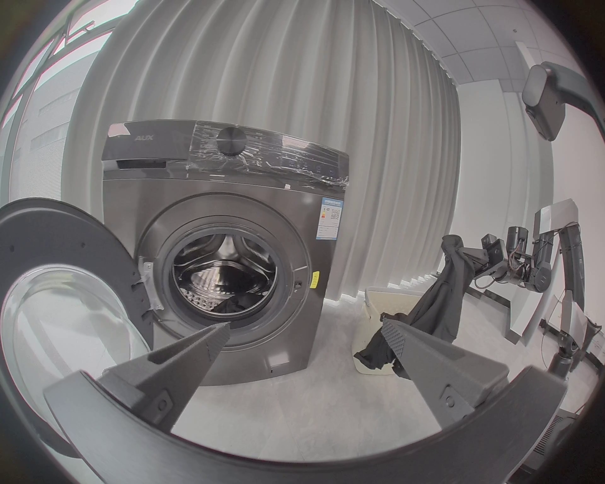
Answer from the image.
Distance (the point at (421,232), the dark cloth @ (233,305)):
172 cm
Distance (the point at (335,150), the point at (347,349)):
89 cm
straight-line distance the point at (268,278) to the point at (291,386):
48 cm
line length the point at (242,148) to the point at (326,149):
20 cm
